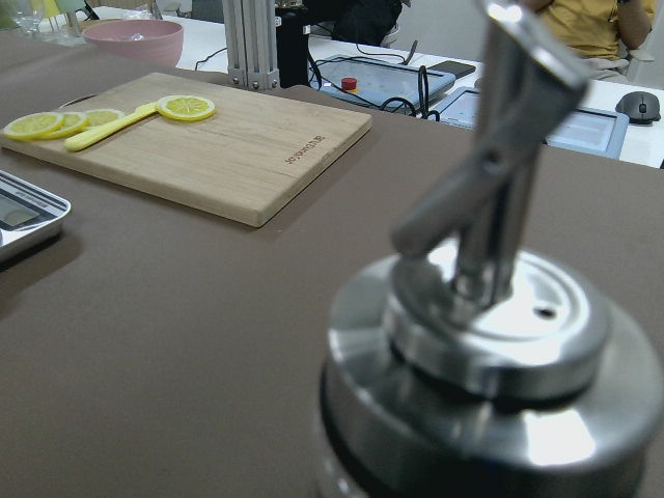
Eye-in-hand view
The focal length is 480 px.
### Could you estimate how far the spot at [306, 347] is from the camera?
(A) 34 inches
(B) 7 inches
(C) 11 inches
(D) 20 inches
C

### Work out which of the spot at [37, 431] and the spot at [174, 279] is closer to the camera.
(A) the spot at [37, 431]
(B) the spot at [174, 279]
A

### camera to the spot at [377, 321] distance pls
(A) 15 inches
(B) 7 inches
B

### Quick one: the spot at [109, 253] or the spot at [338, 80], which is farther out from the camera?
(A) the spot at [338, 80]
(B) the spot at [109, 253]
A

